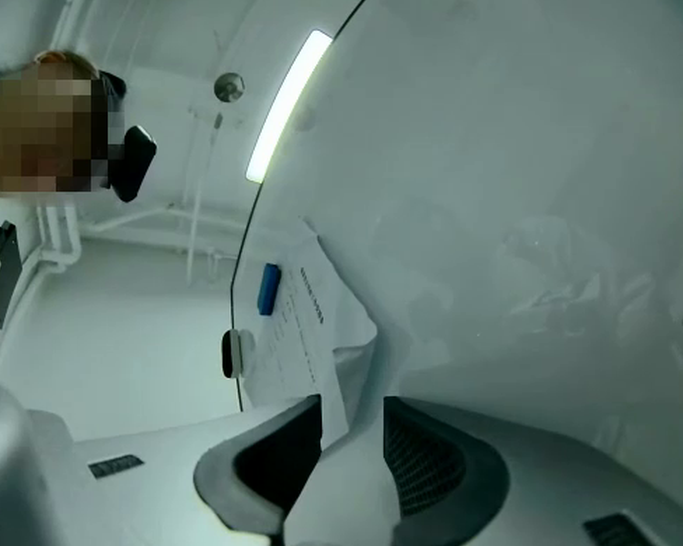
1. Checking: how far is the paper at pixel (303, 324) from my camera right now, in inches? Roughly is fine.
About 9 in.
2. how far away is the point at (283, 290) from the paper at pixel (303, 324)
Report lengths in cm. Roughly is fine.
They're about 8 cm apart.
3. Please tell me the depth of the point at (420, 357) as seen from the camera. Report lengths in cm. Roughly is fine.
Somewhere near 10 cm.
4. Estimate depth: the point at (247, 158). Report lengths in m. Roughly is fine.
Estimated at 1.98 m.
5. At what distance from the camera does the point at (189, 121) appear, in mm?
Roughly 1506 mm from the viewpoint.
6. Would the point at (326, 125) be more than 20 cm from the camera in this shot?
Yes
